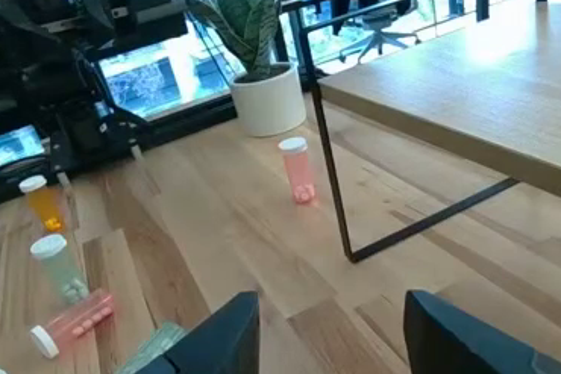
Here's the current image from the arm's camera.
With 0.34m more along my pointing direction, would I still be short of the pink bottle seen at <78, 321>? No
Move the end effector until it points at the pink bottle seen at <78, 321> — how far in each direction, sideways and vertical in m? 0.180 to the left, 0.148 down
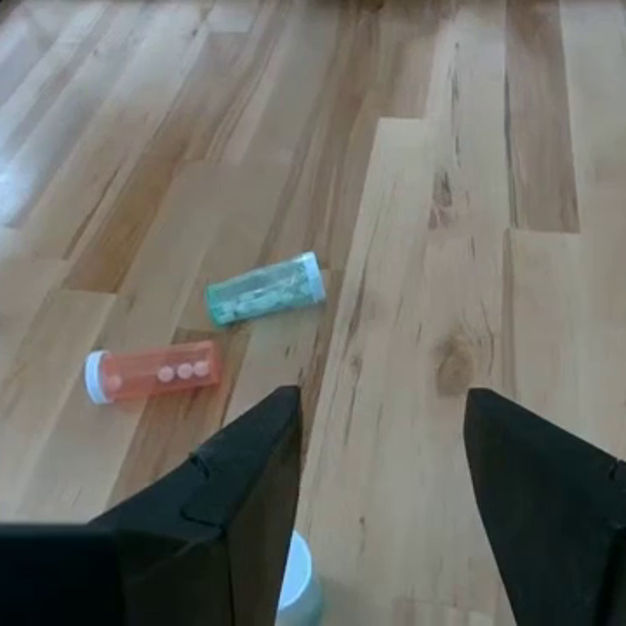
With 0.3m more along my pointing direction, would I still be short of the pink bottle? No
